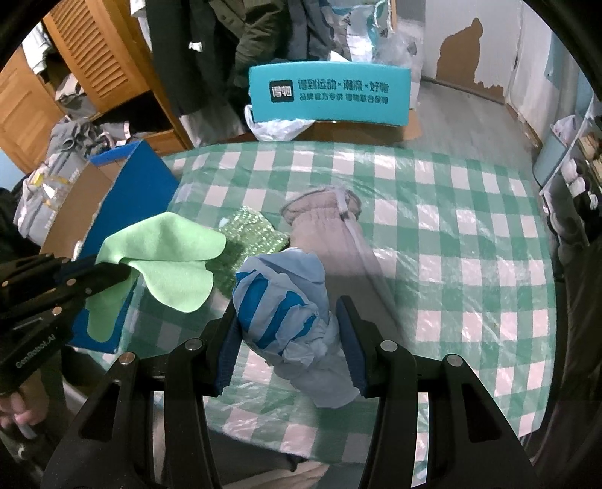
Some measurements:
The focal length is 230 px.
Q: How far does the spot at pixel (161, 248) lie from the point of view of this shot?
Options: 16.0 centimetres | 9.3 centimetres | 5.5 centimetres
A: 16.0 centimetres
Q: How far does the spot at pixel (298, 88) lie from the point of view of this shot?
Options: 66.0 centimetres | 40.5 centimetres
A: 40.5 centimetres
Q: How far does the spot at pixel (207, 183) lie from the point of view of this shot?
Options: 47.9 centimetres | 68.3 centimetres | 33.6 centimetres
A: 33.6 centimetres
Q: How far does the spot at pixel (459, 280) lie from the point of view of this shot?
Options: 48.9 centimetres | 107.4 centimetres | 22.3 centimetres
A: 22.3 centimetres
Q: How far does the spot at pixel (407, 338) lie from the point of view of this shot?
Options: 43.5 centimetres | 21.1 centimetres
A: 21.1 centimetres
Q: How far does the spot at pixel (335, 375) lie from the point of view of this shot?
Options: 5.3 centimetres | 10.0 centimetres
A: 10.0 centimetres
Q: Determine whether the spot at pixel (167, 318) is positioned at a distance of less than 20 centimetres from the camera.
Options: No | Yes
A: No
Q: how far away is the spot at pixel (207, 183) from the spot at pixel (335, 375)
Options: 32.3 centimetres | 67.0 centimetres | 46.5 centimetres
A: 32.3 centimetres
